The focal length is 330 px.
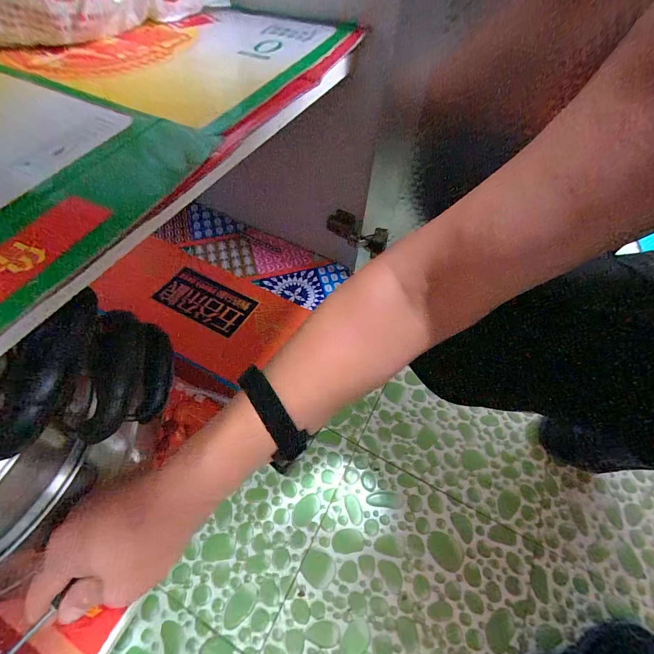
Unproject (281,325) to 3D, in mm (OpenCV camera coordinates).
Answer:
(-73, -2, 525)

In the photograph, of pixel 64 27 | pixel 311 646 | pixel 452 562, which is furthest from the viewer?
pixel 452 562

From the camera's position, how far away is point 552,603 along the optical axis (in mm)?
450

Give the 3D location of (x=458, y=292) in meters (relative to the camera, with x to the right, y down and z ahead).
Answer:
(0.102, -0.027, 0.255)

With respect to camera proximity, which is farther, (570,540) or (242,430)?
(570,540)

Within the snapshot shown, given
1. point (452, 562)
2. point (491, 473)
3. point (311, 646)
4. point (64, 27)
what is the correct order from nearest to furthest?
1. point (64, 27)
2. point (311, 646)
3. point (452, 562)
4. point (491, 473)

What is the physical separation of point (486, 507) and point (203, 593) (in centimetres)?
42.7

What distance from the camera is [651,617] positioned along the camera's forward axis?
446 mm

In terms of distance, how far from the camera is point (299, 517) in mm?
492

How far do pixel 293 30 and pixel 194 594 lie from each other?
2.166ft

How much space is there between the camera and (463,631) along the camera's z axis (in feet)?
1.411

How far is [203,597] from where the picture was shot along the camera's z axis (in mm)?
438

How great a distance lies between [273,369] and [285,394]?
2.6 centimetres

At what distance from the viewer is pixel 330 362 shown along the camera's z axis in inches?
10.51

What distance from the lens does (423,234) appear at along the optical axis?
26.6cm

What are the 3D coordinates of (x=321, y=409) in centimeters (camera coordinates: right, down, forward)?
(-0.4, 6.9, 27.3)

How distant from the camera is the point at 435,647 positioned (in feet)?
1.386

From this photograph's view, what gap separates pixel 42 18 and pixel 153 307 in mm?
344

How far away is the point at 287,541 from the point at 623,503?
53.1cm

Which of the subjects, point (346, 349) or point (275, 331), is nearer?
point (346, 349)

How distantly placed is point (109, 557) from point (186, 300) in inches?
14.73

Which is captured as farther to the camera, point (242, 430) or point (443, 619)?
point (443, 619)

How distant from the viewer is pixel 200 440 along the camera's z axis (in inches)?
10.44
